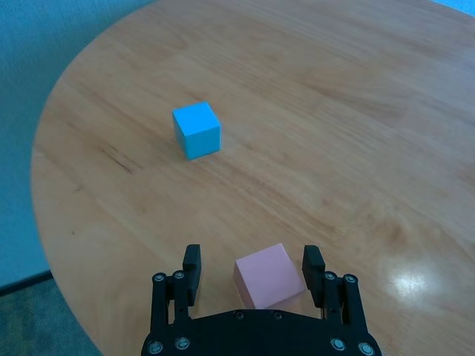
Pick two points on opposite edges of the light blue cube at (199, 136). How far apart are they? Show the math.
True span: about 4.1 cm
Edges: (191, 105), (204, 155)
Span in the image = sqrt((204 - 191)^2 + (155 - 105)^2) = 52 px
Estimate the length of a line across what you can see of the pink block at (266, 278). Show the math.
True span: about 2.8 cm
Edges: (256, 252), (277, 302)
Span in the image = sqrt((277 - 256)^2 + (302 - 252)^2) = 54 px
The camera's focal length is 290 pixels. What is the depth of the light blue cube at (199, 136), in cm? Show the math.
Depth = focal length * true span / span in the image = 290 * 4.1 / 52 = 22.9 cm
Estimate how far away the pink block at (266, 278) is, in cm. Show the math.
Depth = focal length * true span / span in the image = 290 * 2.8 / 54 = 15.0 cm
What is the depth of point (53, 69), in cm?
44.2
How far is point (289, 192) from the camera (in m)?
0.23
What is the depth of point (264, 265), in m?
0.16
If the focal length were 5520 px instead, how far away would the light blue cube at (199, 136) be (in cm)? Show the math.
Depth = focal length * true span / span in the image = 5520 * 4.1 / 52 = 435.2 cm
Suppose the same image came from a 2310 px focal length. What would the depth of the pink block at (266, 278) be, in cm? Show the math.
Depth = focal length * true span / span in the image = 2310 * 2.8 / 54 = 119.8 cm
